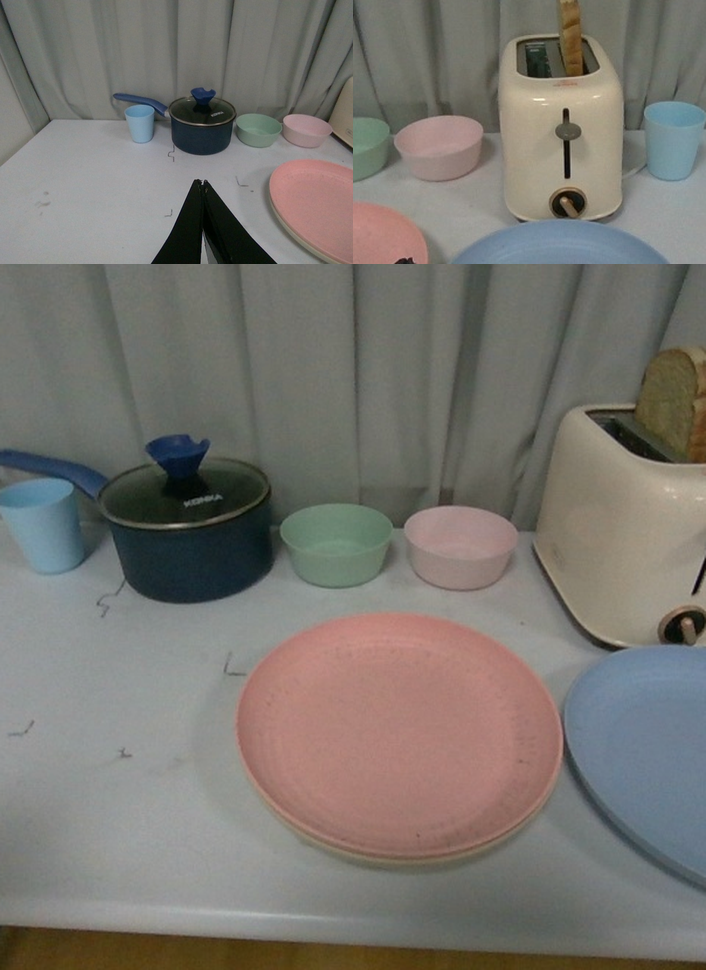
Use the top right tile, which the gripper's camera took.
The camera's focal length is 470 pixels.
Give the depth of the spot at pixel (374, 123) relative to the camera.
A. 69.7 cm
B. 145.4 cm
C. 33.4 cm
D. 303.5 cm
A.
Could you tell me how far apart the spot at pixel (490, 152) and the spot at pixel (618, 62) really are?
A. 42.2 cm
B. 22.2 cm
B.
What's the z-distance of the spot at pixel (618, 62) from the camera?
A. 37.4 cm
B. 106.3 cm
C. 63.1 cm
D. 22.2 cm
C.
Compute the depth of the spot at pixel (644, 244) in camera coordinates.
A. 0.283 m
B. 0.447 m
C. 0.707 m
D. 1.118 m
B.
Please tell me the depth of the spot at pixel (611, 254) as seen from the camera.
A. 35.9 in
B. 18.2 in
B.
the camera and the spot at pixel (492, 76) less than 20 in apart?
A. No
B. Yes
A.
